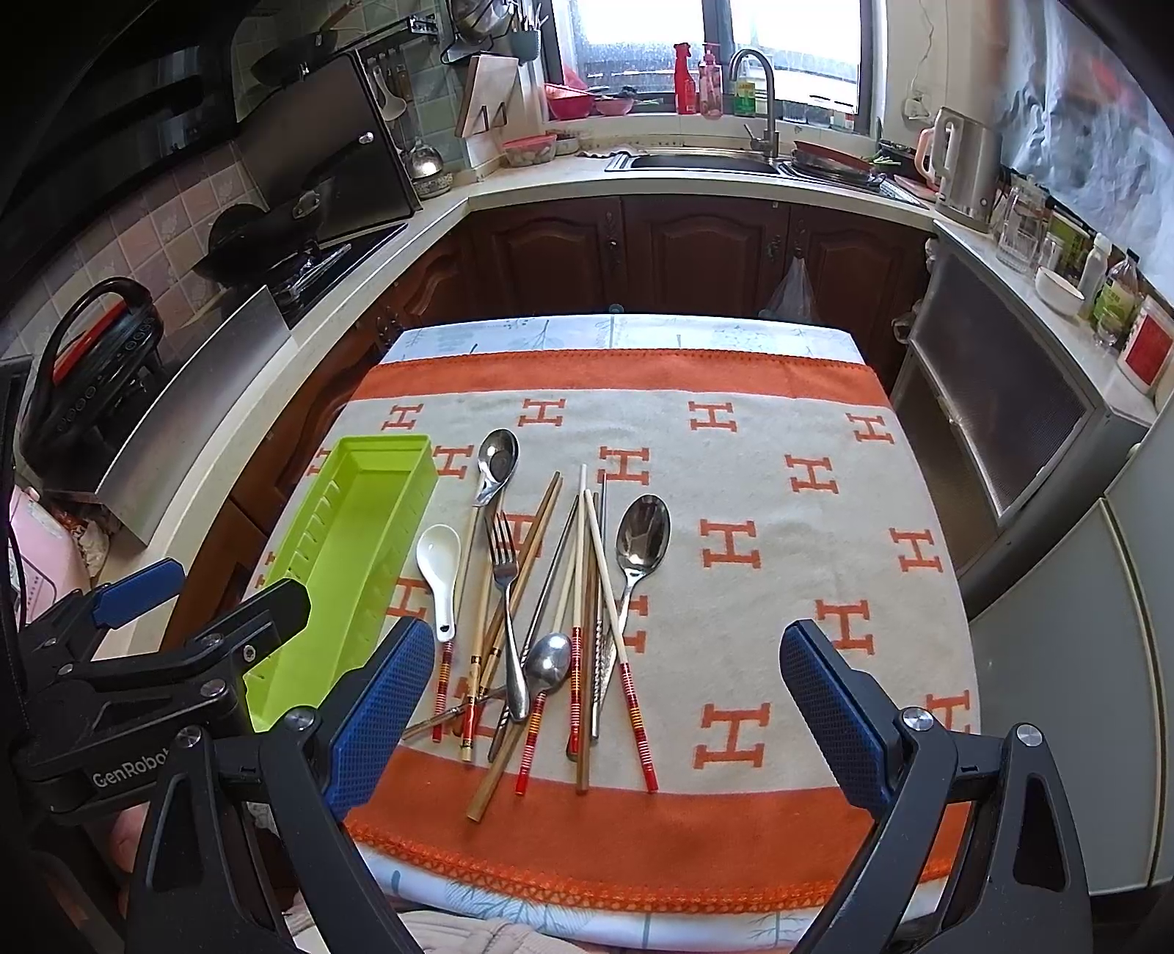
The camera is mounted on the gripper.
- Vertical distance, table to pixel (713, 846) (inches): 0.0
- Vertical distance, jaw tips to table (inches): 7.2
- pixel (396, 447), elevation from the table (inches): 1.3
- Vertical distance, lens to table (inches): 12.1
